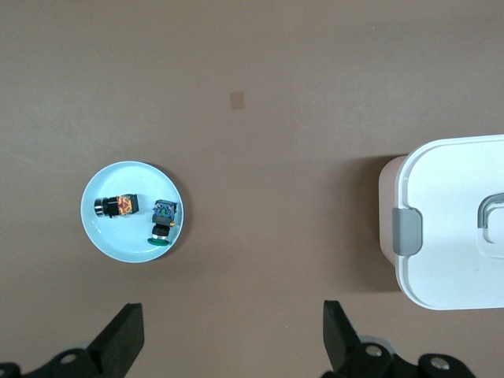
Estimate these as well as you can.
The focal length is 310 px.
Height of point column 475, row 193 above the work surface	15.3 cm
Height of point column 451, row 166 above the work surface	15.4 cm
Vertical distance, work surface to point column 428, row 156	15.5 cm
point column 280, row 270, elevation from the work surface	0.0 cm
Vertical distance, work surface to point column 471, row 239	15.3 cm
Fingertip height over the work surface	39.9 cm
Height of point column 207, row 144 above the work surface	0.0 cm
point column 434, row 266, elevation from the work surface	15.5 cm
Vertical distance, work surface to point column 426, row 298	15.5 cm
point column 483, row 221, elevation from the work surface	15.1 cm
